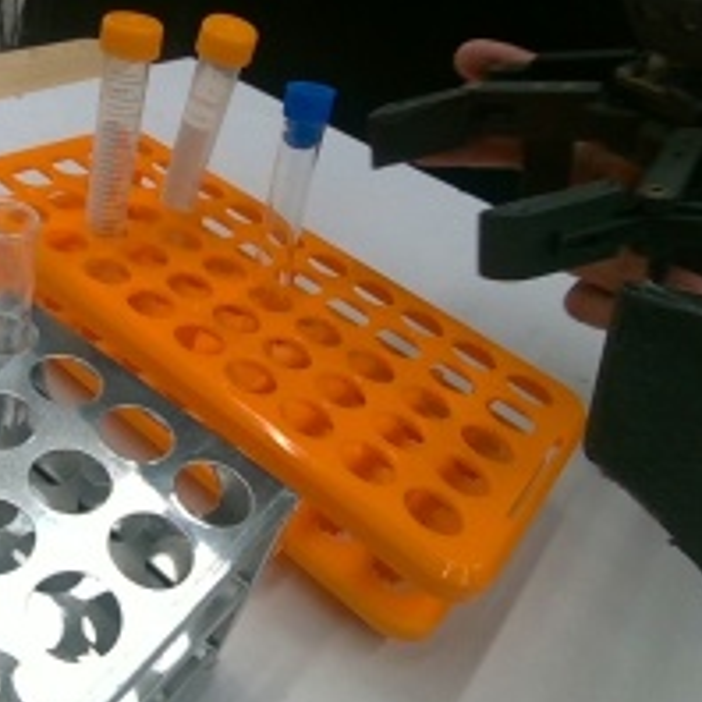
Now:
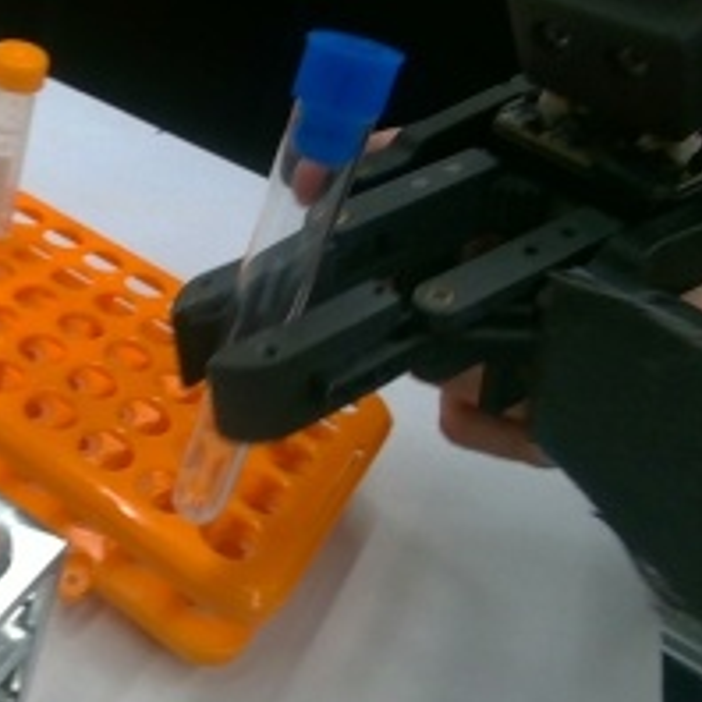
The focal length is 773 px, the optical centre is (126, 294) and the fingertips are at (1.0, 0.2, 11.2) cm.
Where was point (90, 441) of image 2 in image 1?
[290, 408]
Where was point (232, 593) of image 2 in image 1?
[440, 567]
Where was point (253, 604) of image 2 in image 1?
[461, 580]
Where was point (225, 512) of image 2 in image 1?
[429, 489]
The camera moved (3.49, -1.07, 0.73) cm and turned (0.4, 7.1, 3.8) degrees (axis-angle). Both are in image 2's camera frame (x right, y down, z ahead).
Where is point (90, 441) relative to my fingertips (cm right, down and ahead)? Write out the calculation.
Same point in image 1: (290, 408)
Lens distortion: small
Without the rotation = (290, 408) rotated by (-0.4, -7.1, -3.8) degrees = (199, 404)
Disparity in x = 199 - 90 = 109 px
Pixels from centre = 199 - 126 = 73 px
Depth = (focal length * move right - pixels from centre * move ahead) / disparity = (773 * 3.49 - 73 * 0.73) / 109 = (2697.77 - 53.29) / 109 = 2644.48 / 109 = 24.3 cm
Right of the camera = (x - centre x) * depth / focal length = (90 - 126) * 24.3 / 773 = -1.1 cm
Down from the camera = (y - centre y) * depth / focal length = (441 - 294) * 24.3 / 773 = 4.6 cm
Offset = (right, down, depth) - fingertips = (-1.1, 4.6, 24.3) - (1.0, 0.2, 11.2) = (-2.1, 4.4, 13.1) cm
Is that point where the fingertips would close? no
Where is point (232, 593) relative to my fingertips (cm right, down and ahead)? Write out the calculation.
Same point in image 1: (440, 567)
Lens distortion: small
Without the rotation = (440, 567) rotated by (-0.4, -7.1, -3.8) degrees = (350, 544)
Disparity in x = 350 - 232 = 118 px
Pixels from centre = 350 - 126 = 224 px
Depth = (focal length * move right - pixels from centre * move ahead) / disparity = (773 * 3.49 - 224 * 0.73) / 118 = (2697.77 - 163.52) / 118 = 2534.25 / 118 = 21.5 cm
Right of the camera = (x - centre x) * depth / focal length = (232 - 126) * 21.5 / 773 = 2.9 cm
Down from the camera = (y - centre y) * depth / focal length = (593 - 294) * 21.5 / 773 = 8.3 cm
Offset = (right, down, depth) - fingertips = (2.9, 8.3, 21.5) - (1.0, 0.2, 11.2) = (1.9, 8.1, 10.3) cm
Is that point where the fingertips would close? no
